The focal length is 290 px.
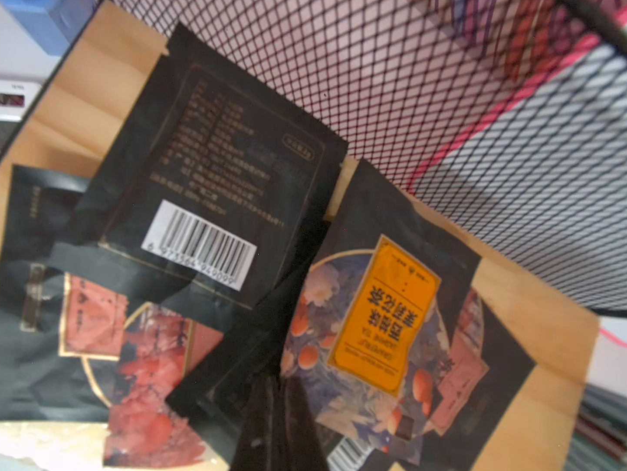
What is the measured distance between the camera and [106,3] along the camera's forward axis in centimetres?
10.7

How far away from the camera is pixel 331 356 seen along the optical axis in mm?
115

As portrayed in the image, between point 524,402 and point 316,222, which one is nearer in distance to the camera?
point 316,222

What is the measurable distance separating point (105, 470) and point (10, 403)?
3.9 centimetres

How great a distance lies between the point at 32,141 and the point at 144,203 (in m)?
0.051

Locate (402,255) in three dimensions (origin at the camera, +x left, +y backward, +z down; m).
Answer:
(-0.039, -0.134, 0.008)

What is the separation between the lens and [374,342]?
0.409 ft

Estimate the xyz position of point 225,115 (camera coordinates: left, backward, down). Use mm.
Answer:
(36, -114, -45)

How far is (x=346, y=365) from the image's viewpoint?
0.117 meters

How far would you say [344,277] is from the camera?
0.398 ft

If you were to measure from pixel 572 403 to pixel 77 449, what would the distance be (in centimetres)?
23.9

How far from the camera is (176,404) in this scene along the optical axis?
0.106 m

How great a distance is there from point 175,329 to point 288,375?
4.5cm

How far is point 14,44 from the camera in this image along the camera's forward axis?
22.9 cm

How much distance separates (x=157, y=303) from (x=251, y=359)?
1.61 inches

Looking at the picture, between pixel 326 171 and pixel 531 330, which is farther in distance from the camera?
pixel 531 330

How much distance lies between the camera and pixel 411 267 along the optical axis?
0.136 meters

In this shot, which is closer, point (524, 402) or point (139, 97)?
point (139, 97)

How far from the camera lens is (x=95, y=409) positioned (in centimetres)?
9.8

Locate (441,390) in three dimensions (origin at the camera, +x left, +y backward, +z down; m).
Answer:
(-0.059, -0.144, 0.067)

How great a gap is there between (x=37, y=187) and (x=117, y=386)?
0.236ft
